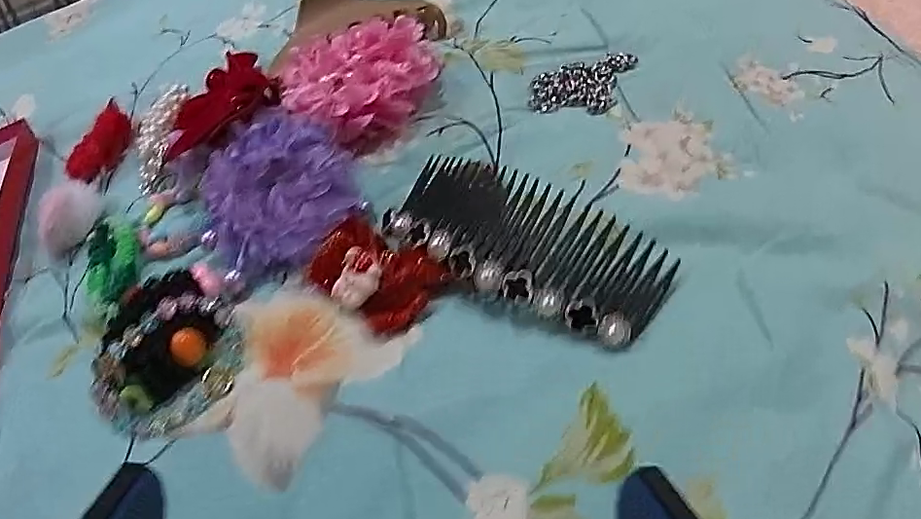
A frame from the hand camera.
Looking through the camera, which side of the black pearl comb does the black scrunchie not sit on, left or right?
(1) left (2) right
2
In a mirrored copy of the camera image, which side of the black pearl comb would the black scrunchie appear on: left or right?
(1) right (2) left
1
Starting a slow upward pan at the bottom of the picture, which would a viewer see before the other: the black scrunchie or the black pearl comb?
(1) the black scrunchie (2) the black pearl comb
1
